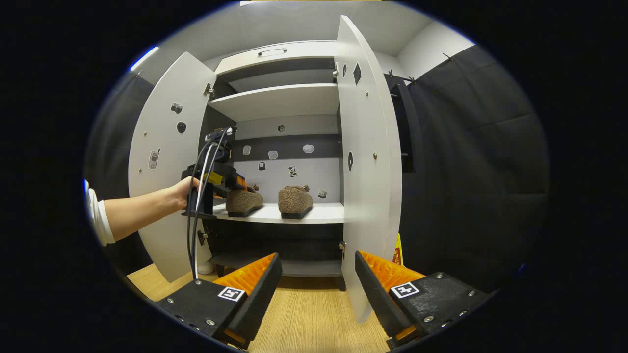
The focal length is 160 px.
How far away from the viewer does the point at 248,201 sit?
16.62 inches

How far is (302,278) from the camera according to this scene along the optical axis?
1.636ft

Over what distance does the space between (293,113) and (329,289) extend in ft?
2.604

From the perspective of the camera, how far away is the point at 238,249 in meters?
0.505

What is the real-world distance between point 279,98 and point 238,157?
0.363 meters

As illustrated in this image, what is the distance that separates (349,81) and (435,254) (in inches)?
40.69

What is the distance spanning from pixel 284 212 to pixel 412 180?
0.755 m

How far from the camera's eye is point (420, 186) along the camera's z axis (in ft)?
2.516

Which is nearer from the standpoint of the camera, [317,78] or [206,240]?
[206,240]

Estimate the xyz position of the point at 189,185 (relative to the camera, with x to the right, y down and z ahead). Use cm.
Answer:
(-26.6, 1.3, 25.3)

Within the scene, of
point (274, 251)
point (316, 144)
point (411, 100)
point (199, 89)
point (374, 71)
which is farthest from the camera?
point (411, 100)

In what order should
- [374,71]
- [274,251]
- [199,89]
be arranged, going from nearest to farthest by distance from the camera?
[374,71] → [199,89] → [274,251]

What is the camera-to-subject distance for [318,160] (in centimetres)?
64.6

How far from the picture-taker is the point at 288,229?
2.141 ft

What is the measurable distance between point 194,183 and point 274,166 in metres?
0.410

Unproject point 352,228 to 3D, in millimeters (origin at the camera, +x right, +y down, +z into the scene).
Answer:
(71, 103, 279)

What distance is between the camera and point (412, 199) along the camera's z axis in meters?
0.773

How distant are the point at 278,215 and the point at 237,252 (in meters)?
0.272

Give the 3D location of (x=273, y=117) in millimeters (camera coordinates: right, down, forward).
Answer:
(-186, -318, 637)

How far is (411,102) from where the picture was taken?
790 millimetres

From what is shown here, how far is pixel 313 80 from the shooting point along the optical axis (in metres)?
0.542

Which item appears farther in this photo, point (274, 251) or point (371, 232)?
point (274, 251)
